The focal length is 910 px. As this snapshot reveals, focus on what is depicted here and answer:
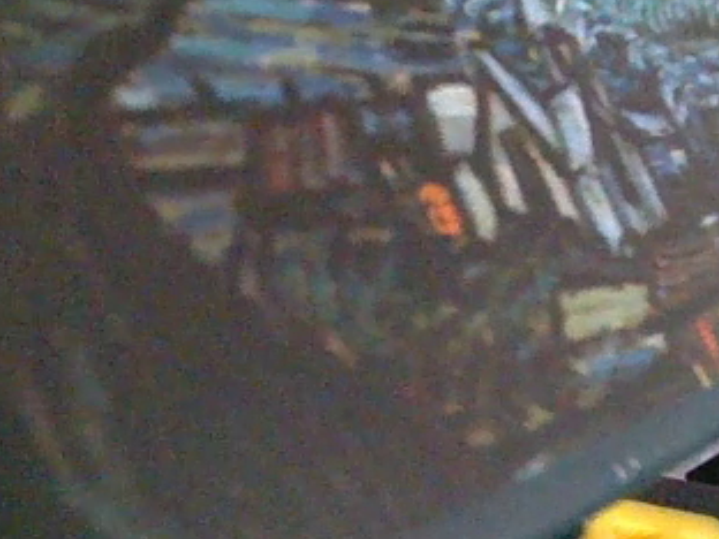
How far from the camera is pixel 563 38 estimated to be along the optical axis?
0.071m

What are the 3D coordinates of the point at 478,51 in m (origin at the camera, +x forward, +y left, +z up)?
(0.066, -0.008, 0.016)

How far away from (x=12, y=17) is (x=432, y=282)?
2.9cm

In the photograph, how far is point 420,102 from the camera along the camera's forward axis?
61 mm

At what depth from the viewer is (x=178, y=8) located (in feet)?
0.173

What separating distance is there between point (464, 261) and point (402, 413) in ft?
0.037

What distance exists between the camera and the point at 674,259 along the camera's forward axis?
0.226 ft

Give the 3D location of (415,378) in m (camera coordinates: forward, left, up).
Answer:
(0.055, -0.003, -0.006)

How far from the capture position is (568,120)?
0.224ft

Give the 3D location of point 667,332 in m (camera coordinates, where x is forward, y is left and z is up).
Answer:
(0.066, -0.021, -0.004)

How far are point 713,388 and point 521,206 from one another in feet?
0.062

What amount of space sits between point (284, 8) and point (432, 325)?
0.073 feet

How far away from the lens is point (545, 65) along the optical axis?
0.069m

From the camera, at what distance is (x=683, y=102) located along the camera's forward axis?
76 millimetres

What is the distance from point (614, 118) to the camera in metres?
0.071

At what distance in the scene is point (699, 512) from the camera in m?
0.141
